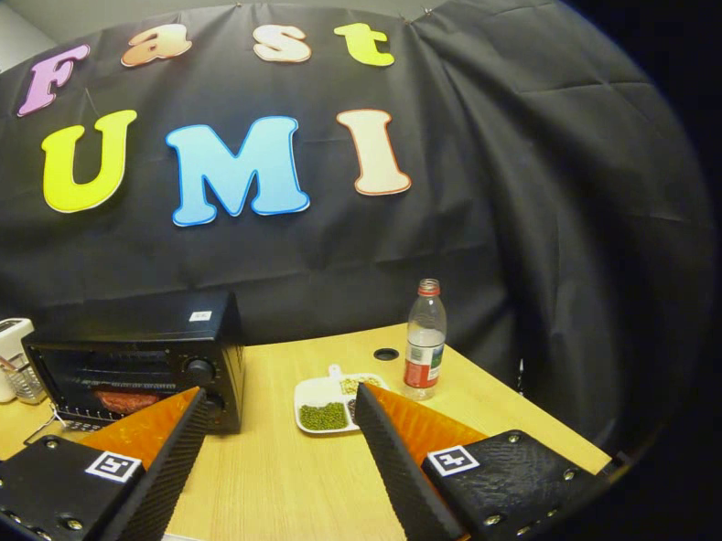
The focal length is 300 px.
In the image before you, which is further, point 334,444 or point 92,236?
point 92,236

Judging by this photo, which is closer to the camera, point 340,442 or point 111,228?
point 340,442

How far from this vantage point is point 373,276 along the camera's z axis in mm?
748

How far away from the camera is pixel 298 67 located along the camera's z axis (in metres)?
0.64

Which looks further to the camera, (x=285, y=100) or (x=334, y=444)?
(x=285, y=100)

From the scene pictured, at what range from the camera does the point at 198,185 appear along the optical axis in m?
0.58

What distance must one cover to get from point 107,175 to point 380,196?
704mm

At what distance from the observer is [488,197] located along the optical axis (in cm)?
83.4

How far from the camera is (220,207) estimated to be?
0.61 metres

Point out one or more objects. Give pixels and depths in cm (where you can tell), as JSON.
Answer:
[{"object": "food", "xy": [125, 401], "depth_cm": 26.7}, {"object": "oven", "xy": [145, 354]}]

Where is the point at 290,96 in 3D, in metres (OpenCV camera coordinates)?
(-0.150, -0.526, 0.641)

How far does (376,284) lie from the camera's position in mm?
752

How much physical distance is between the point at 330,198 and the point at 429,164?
32.6cm

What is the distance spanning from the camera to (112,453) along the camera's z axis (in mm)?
48

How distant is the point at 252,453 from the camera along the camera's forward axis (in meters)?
0.29

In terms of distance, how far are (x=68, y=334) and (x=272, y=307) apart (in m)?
0.47

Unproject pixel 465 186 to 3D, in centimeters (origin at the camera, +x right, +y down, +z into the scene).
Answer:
(32.6, -27.2, 81.5)

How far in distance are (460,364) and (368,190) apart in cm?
50.6
